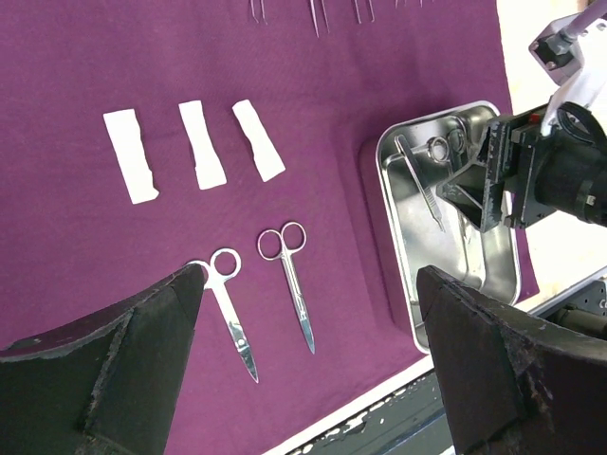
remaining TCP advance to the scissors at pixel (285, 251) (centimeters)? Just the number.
12.7
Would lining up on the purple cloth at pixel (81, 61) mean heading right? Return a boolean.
false
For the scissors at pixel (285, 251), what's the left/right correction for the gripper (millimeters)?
23 left
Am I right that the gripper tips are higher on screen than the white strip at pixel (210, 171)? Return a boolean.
false
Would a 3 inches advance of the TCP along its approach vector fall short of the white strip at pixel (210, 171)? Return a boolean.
true
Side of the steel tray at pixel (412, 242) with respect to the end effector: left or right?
right
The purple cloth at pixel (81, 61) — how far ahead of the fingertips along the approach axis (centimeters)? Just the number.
18.2
